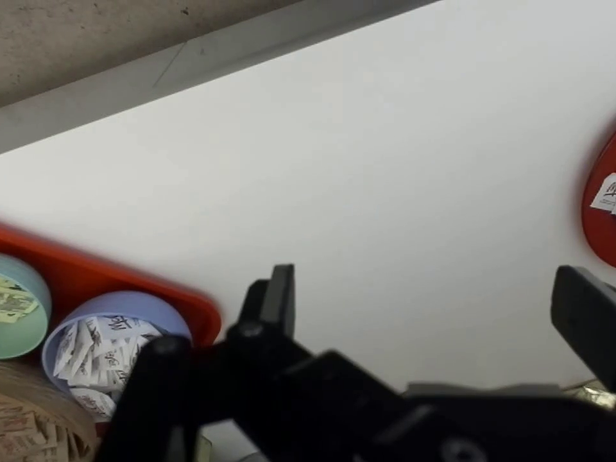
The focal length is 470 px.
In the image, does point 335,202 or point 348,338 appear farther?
point 348,338

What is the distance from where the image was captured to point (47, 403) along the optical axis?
48.9 cm

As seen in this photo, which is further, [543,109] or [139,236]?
[139,236]

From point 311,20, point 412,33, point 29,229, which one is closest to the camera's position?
point 412,33

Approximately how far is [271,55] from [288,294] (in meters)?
0.34

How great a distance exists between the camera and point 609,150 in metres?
0.47

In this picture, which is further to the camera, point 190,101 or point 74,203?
point 74,203

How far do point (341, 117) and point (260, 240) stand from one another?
0.533ft

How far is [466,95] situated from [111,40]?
115.7 cm

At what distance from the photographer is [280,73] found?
431 millimetres

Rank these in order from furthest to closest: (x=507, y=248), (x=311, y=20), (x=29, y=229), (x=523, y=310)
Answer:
(x=523, y=310)
(x=507, y=248)
(x=29, y=229)
(x=311, y=20)

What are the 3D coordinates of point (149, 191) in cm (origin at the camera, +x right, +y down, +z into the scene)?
(-15.9, -4.0, 48.3)

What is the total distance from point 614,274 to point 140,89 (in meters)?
0.60

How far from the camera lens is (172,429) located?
8.4 cm

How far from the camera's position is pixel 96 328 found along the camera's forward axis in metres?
0.47

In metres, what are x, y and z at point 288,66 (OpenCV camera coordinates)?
(-0.017, -0.149, 0.428)

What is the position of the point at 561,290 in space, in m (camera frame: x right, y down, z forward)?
(0.084, 0.020, 0.152)

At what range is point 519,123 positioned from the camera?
1.540 ft

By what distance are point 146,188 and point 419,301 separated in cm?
34.5

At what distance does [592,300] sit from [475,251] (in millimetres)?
432

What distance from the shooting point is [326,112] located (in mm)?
452

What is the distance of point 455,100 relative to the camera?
0.45 m

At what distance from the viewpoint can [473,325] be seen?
24.23 inches
